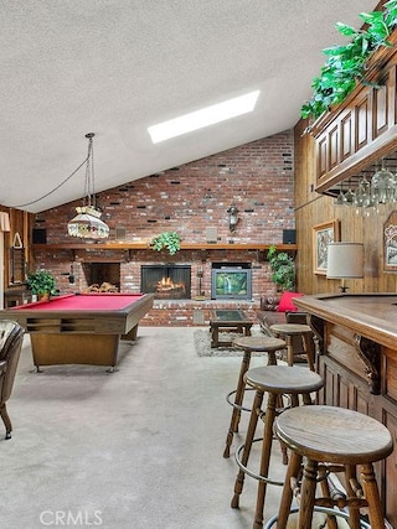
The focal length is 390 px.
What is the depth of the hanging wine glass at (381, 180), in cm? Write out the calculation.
Edges: (383, 161), (384, 204)
Actual size ≈ 22.5 cm
Size in pixels = √((384 - 383)² + (204 - 161)²) = 43 px
Distance = focal length · actual size / size in pixels = 390 · 22.5 / 43 = 204.1 cm
